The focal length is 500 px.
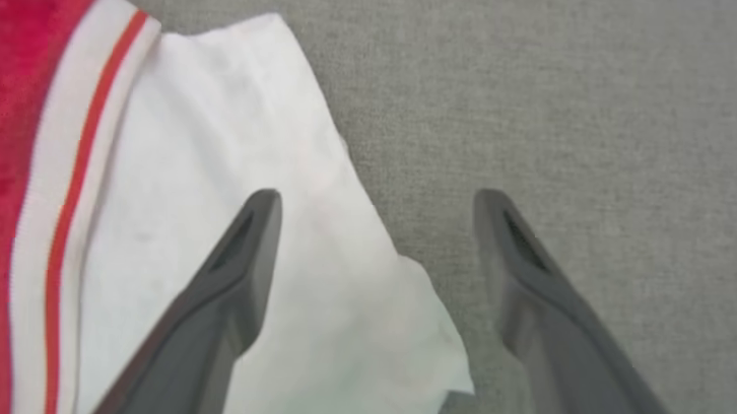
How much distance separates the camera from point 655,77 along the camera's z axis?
0.594 feet

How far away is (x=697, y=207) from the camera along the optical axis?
17.2 cm

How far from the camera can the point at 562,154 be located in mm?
169

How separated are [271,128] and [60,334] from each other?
0.267 feet

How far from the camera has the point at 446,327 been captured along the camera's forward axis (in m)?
0.15

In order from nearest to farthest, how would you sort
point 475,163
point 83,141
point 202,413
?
point 202,413
point 83,141
point 475,163

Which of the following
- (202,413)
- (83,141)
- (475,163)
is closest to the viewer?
(202,413)

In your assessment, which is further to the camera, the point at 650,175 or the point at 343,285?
the point at 650,175

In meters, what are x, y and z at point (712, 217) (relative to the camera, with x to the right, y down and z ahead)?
(0.121, 0.004, 0.172)

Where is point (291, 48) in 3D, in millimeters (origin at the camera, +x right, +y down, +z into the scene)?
(-24, -50, 151)

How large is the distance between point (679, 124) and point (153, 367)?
188 mm

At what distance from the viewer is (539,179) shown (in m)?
0.17

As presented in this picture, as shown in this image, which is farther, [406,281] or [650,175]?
[650,175]

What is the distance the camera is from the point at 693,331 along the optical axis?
6.42 inches

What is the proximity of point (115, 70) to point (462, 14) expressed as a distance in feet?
0.39

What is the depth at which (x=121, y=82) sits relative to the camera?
0.461 feet

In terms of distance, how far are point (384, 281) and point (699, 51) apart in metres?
0.15

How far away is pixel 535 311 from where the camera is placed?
3.09 inches

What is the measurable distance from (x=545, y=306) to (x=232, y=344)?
50 millimetres

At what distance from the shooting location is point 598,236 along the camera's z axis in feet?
0.54

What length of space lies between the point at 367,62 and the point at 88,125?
8.9cm

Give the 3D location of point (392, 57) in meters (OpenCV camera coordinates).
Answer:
(0.008, -0.052, 0.169)
